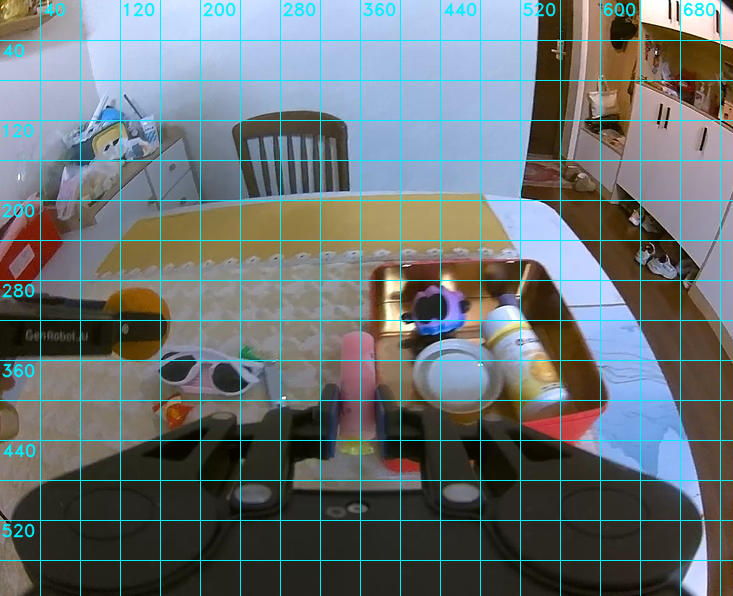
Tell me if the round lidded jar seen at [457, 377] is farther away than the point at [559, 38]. no
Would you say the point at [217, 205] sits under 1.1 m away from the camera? yes
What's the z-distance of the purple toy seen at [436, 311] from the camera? 0.309 m
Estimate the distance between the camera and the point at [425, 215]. 0.525 m
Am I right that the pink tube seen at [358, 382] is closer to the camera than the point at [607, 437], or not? yes
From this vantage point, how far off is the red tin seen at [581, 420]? 0.213 m
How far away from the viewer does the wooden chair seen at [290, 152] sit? 1.134 m
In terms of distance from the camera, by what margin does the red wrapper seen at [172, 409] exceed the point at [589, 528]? 0.234 m
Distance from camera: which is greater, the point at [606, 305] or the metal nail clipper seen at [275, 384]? the point at [606, 305]
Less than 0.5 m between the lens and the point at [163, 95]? no
